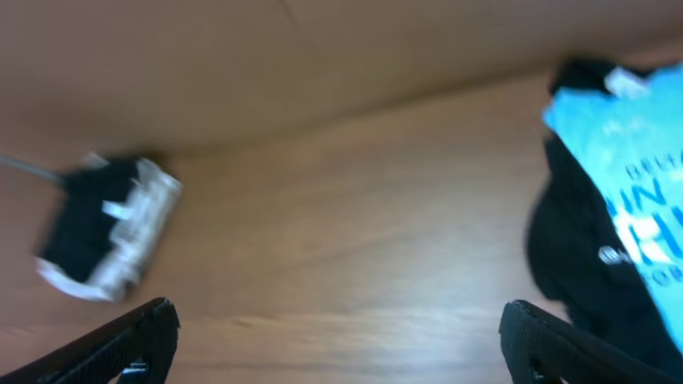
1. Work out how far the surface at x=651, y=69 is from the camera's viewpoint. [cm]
52 cm
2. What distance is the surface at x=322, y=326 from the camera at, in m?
0.55 m
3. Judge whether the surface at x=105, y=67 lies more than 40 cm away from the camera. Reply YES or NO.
YES
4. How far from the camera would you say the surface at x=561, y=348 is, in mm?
70 mm
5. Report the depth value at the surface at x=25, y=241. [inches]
36 in
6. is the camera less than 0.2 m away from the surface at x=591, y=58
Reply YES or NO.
NO
